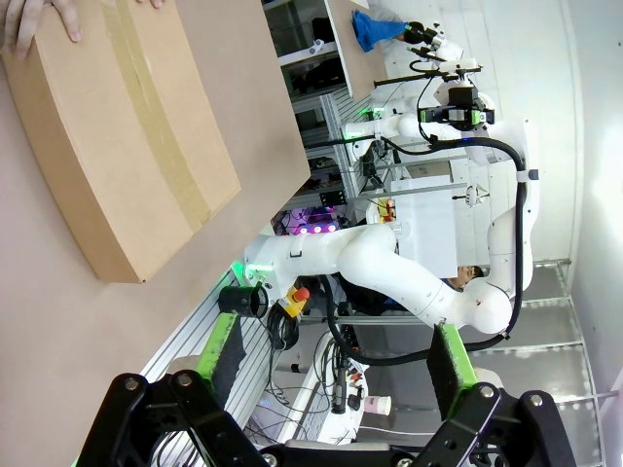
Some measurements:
### Going by depth from the camera, is the box at column 117, row 137 the nearer one relative to the surface at column 498, row 274?
yep

### distance from camera to the surface at column 380, row 57?
approx. 2.27m

### Looking at this photo, would you say the surface at column 582, row 372 is nearer to the camera than the surface at column 359, row 398?
nope

### Which one is more in the foreground, the surface at column 535, row 288 or the surface at column 277, row 146?
the surface at column 277, row 146

### Could you check if the surface at column 550, row 242 is closer to the camera than 5.6m?
yep

### distance from the surface at column 498, row 274 to the box at column 117, row 137?
approx. 0.75m

### Between the surface at column 582, row 372 and the surface at column 380, row 57, how far is it?
approx. 2.97m

